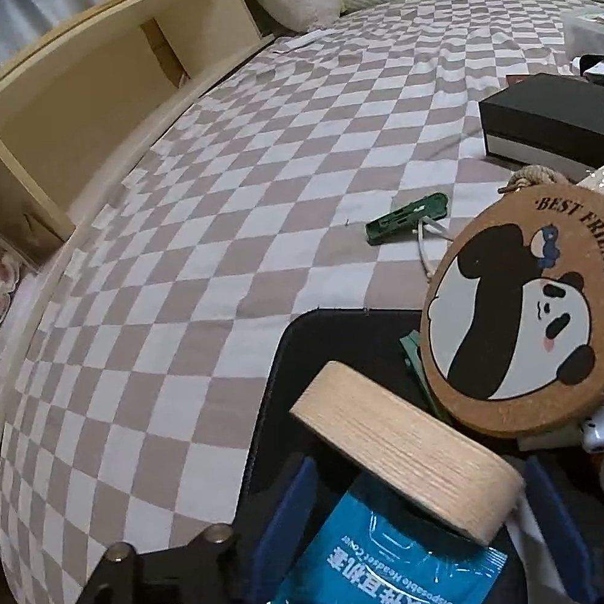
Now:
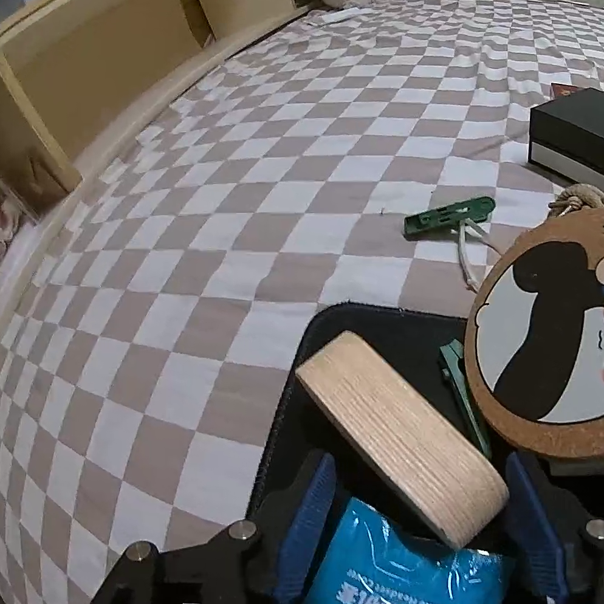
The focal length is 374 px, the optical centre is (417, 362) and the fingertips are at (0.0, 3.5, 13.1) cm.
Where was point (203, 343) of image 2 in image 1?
[193, 363]
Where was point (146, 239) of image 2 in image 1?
[139, 276]
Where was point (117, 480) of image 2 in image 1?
[126, 495]
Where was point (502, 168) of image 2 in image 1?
[461, 164]
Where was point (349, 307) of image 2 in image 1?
[318, 313]
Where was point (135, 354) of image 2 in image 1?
[135, 381]
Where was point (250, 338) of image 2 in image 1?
[233, 353]
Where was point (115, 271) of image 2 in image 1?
[113, 309]
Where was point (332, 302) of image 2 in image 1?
[303, 311]
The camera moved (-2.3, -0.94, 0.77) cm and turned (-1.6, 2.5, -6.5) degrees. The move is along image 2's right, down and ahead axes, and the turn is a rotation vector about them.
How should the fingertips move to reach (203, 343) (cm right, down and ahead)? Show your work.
Same point in image 1: (193, 363)
Lens distortion: too large to triangulate
Estimated depth ~ 17.6 cm
Right of the camera ~ -11.4 cm
Down from the camera ~ -1.0 cm
Offset = (right, down, depth) - fingertips = (-11.4, -1.0, 17.6) - (0.0, 3.5, 13.1) = (-11.4, -4.5, 4.5) cm
Between the fingers? no
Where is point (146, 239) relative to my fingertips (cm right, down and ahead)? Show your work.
Same point in image 1: (139, 276)
Lens distortion: too large to triangulate
Estimated depth ~ 22.6 cm
Right of the camera ~ -21.3 cm
Down from the camera ~ -9.6 cm
Offset = (right, down, depth) - fingertips = (-21.3, -9.6, 22.6) - (0.0, 3.5, 13.1) = (-21.3, -13.1, 9.5) cm
Between the fingers? no
